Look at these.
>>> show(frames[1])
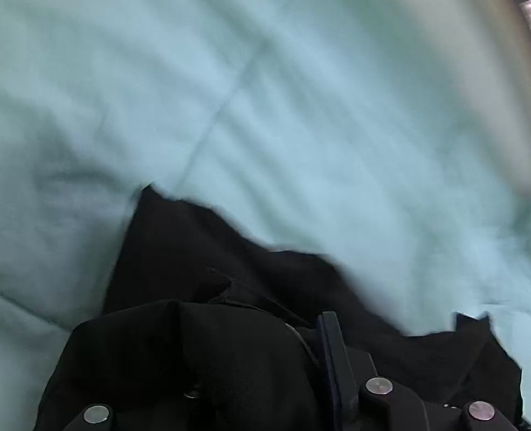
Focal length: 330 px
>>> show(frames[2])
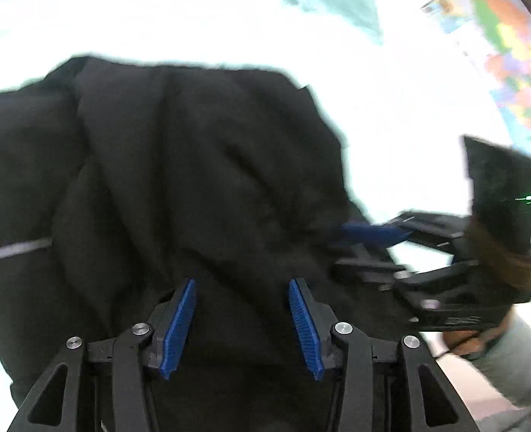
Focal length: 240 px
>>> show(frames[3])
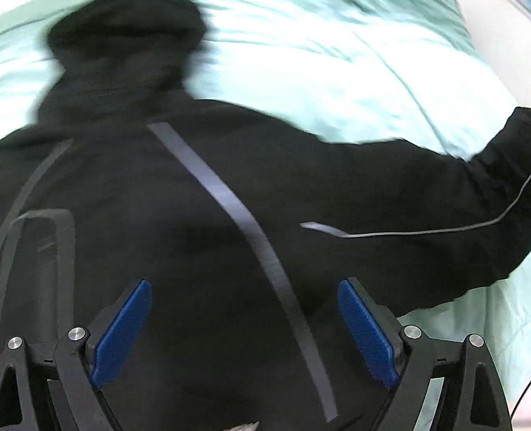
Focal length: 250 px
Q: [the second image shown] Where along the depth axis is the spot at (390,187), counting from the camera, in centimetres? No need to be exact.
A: 49 cm.
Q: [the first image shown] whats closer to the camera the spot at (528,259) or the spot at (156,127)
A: It looks like the spot at (156,127) is nearer.
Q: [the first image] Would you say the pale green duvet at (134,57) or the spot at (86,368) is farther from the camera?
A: The pale green duvet at (134,57) is the farther one.
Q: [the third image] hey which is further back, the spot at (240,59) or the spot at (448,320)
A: I'd go with the spot at (240,59).
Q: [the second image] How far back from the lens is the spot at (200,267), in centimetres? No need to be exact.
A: Roughly 13 cm from the viewpoint.
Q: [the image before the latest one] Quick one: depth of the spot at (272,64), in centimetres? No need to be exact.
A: 40 cm from the camera.
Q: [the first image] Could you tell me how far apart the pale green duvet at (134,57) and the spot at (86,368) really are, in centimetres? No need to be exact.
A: Estimated: 22 cm.
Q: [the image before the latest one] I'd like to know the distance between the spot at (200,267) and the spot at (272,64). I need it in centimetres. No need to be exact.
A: Estimated: 43 cm.
